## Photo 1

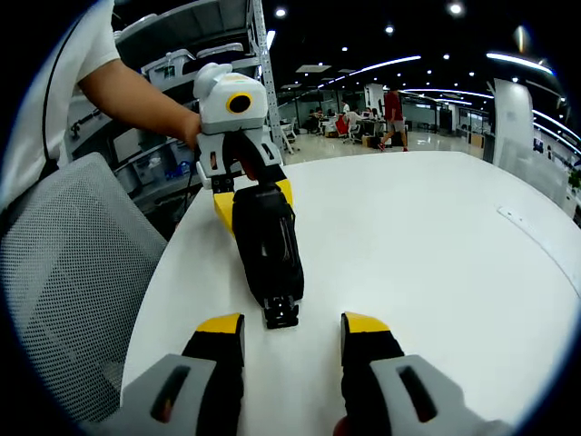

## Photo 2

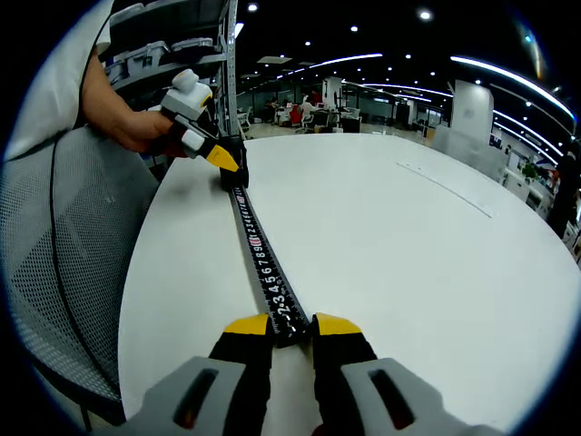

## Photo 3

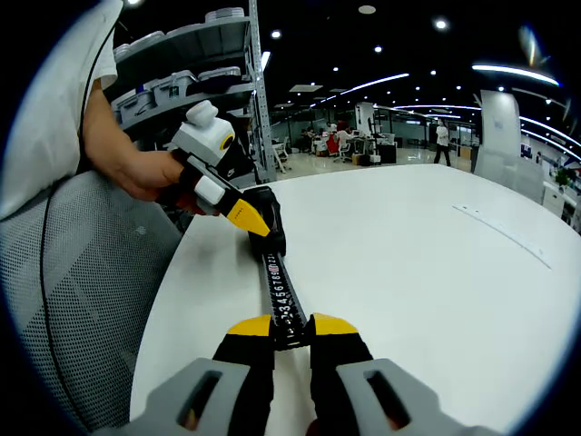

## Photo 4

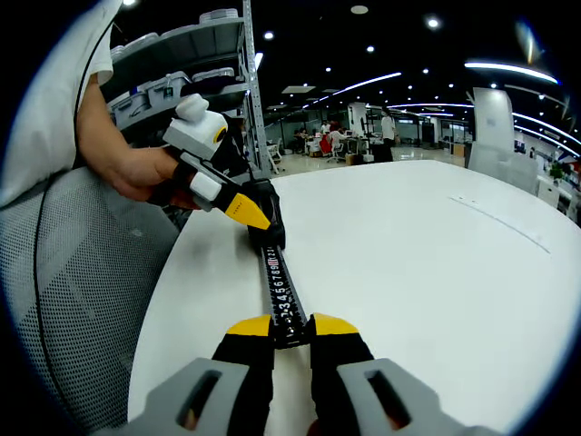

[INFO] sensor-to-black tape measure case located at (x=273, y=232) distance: 229 mm.
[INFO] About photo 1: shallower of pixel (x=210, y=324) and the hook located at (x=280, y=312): Pixel (x=210, y=324).
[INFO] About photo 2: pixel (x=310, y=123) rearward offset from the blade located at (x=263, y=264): 4179 mm.
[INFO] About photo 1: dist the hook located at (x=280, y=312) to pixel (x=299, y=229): 132 mm.
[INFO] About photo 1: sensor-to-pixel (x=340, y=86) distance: 4821 mm.
